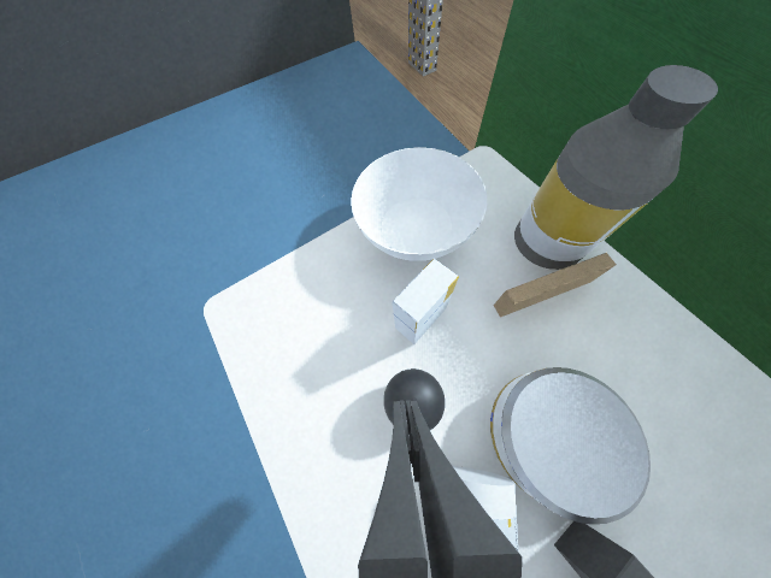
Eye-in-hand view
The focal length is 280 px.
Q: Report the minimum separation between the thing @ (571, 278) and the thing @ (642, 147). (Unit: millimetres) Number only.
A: 7
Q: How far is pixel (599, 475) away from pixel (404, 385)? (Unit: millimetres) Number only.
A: 121
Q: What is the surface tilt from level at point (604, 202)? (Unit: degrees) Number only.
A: 90
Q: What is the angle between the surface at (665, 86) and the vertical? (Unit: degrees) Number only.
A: 90
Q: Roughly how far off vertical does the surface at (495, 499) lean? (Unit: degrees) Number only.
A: 73
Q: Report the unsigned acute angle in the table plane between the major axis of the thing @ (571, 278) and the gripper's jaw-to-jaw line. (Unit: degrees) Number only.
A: 19
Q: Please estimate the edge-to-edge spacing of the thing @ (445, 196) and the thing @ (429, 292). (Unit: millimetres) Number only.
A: 13
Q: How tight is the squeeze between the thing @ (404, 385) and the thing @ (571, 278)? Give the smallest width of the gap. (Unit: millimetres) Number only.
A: 79
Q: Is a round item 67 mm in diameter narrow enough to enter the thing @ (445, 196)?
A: yes
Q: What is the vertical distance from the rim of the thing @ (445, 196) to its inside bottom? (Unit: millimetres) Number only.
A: 41
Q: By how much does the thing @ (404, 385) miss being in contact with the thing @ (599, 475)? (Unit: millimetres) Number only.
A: 35
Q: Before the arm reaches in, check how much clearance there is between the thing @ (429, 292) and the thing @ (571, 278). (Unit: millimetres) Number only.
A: 41
